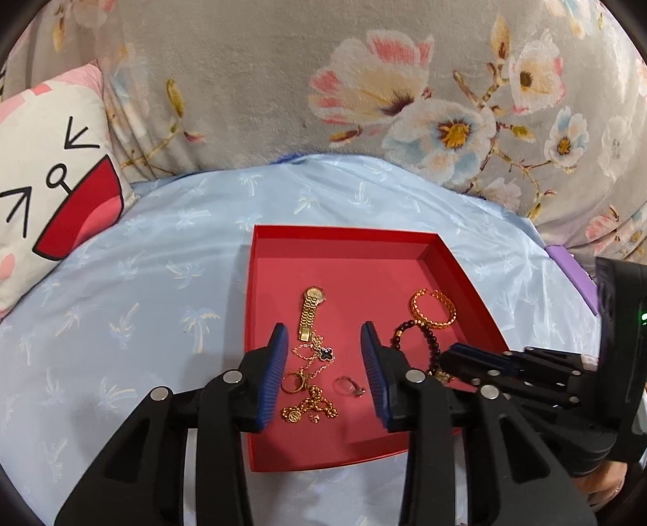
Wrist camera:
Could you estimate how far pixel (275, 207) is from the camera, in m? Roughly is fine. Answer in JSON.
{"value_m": 0.36}

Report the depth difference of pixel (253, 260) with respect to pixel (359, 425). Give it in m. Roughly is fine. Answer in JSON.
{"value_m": 0.07}

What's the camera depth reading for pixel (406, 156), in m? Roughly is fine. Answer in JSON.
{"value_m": 0.41}

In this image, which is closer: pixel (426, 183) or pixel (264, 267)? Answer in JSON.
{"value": "pixel (264, 267)"}

